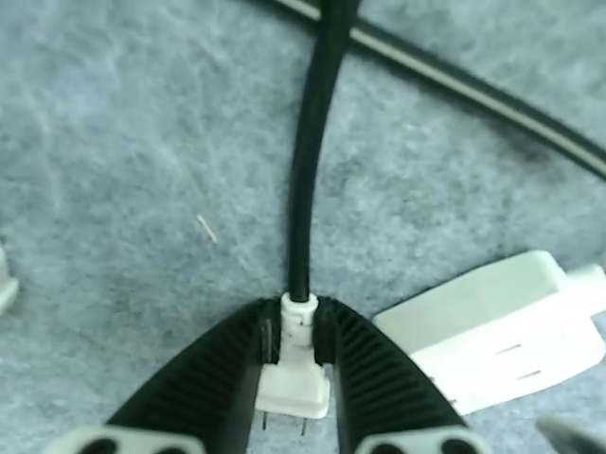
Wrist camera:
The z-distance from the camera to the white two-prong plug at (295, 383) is 5 in.
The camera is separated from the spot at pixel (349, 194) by 3 in.
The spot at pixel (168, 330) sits 4 in from the camera.
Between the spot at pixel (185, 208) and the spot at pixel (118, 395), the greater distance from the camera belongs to the spot at pixel (118, 395).
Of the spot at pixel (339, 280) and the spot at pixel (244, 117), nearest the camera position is the spot at pixel (244, 117).
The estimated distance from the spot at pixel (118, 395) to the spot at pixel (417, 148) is 4 in.
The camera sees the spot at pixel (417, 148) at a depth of 3 in.
